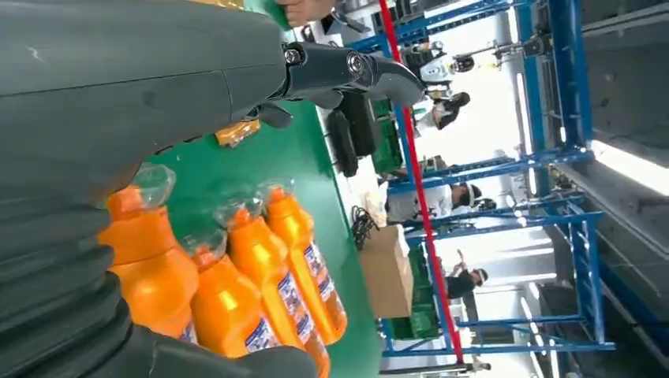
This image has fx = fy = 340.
Which is nearer to the camera, would you say: the spot at pixel [247, 201] or the spot at pixel [239, 332]?
A: the spot at pixel [247, 201]
B: the spot at pixel [239, 332]
B
Range to the spot at pixel [198, 228]?
A: 394 millimeters
B: 555 millimeters
A
Now find how far the spot at pixel [247, 201] is from the spot at pixel [198, 228].
A: 66 millimeters
B: 40 millimeters
A
